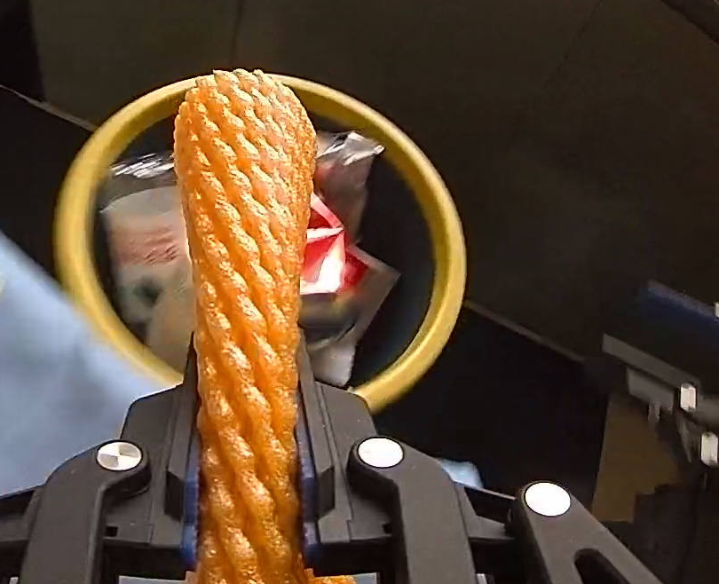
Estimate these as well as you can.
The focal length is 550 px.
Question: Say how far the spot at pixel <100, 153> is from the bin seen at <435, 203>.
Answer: Approximately 209 mm

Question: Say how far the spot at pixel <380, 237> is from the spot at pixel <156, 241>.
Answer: Approximately 172 mm

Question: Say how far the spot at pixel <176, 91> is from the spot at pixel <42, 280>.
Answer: Approximately 171 mm

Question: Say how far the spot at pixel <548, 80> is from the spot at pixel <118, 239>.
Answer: Approximately 549 mm

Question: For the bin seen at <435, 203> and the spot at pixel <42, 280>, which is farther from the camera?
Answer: The bin seen at <435, 203>

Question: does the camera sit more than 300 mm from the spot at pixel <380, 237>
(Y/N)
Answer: Y

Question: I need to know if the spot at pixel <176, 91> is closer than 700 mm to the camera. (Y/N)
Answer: Y

